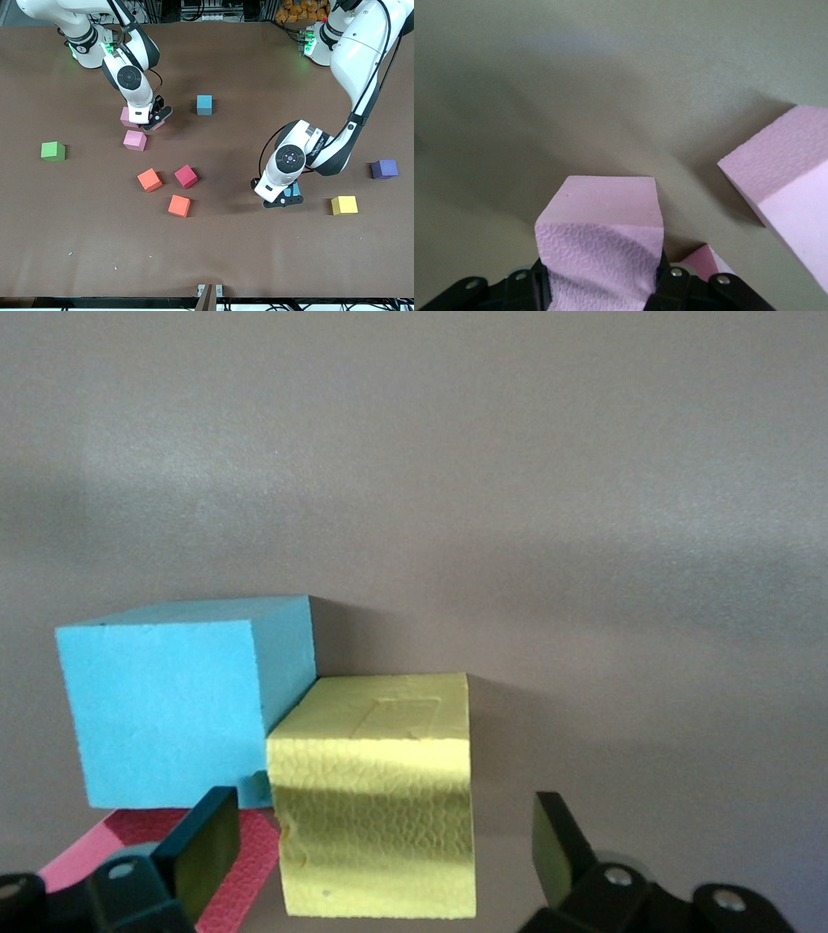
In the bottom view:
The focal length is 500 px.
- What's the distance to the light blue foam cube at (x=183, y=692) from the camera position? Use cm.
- 14.8 cm
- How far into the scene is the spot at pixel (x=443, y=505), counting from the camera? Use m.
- 0.188 m
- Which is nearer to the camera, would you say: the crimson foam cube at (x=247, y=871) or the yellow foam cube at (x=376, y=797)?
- The yellow foam cube
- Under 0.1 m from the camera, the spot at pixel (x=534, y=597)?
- No
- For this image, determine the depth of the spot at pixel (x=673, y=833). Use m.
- 0.205 m
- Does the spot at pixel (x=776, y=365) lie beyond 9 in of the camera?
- No
